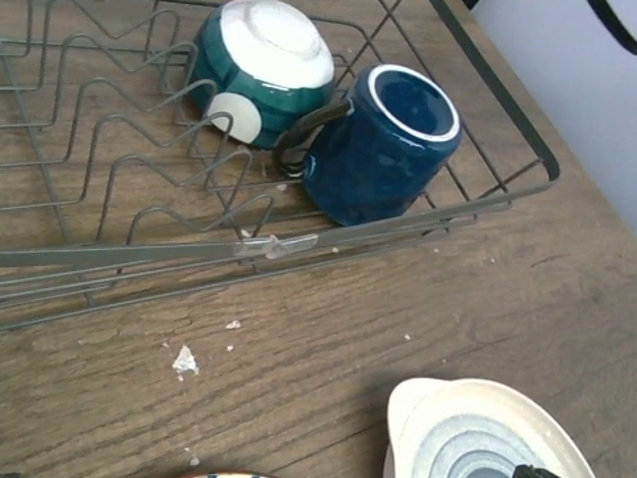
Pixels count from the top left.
To reach the rack at (58,178), which way would the dark blue mug need to slide across the image, right or left?
Answer:
left
Is the dark blue mug less than 2.1 in wide from edge to edge? Return a boolean.
Answer:
false
